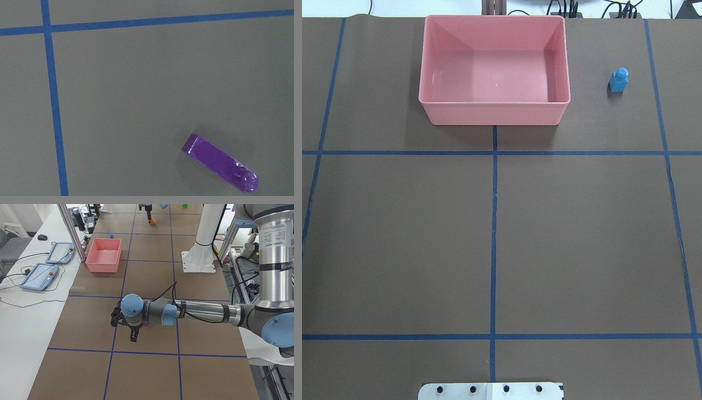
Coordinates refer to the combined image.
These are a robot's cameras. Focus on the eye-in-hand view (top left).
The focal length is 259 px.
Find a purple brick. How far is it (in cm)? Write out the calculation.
Location: (220, 163)
Edge pixels: (216, 173), (228, 155)
Size in pixels = √((228 − 216)² + (173 − 155)²) = 22 px
Physical size ≈ 3.1 cm
Distance = focal length × physical size / size in pixels = 259 × 3.1 / 22 = 36.5 cm
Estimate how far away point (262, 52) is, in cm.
40.5
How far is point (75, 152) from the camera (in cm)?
35.3
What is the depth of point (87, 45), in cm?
35.8
